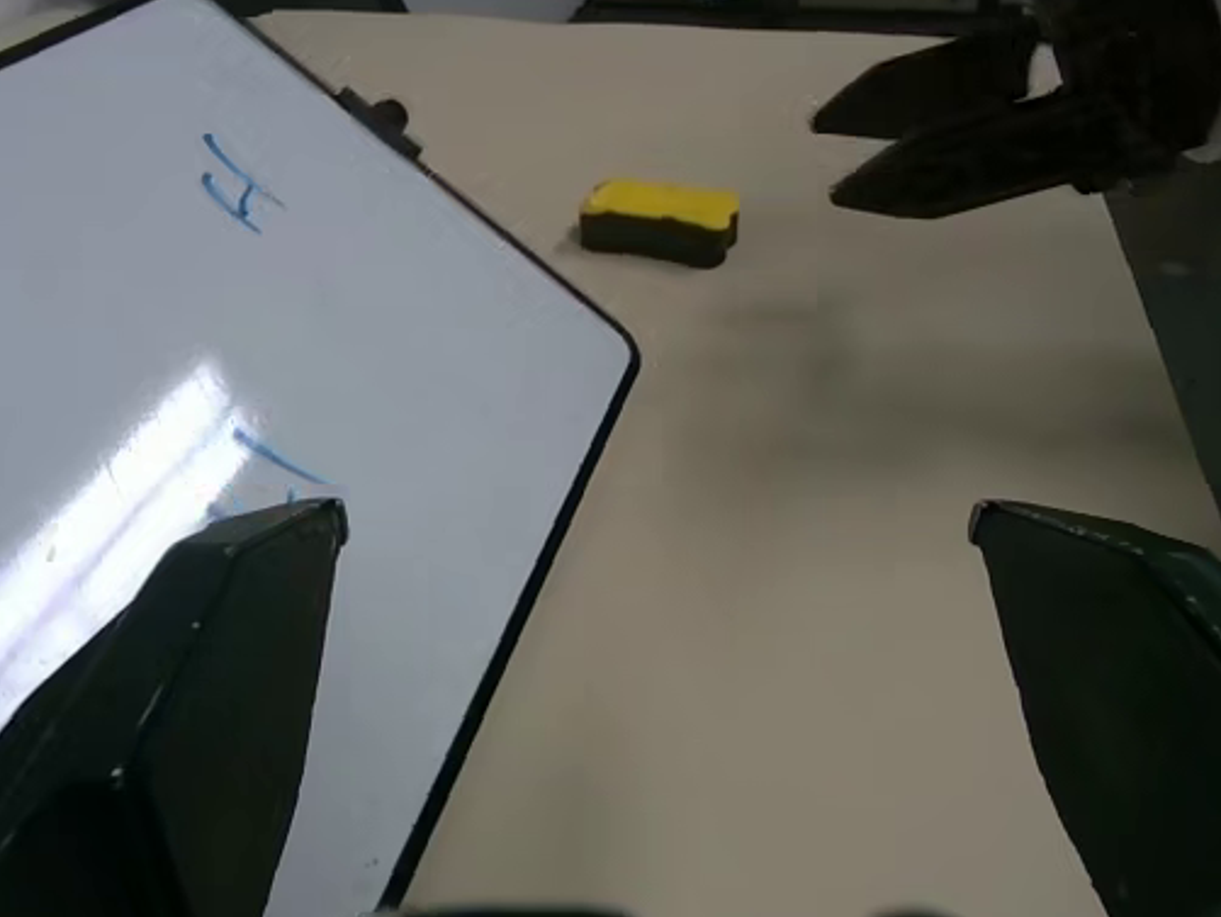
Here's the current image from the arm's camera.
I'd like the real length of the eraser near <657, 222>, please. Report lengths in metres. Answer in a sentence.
I'd say 0.071 m.
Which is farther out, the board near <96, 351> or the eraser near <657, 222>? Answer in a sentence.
It would be the eraser.
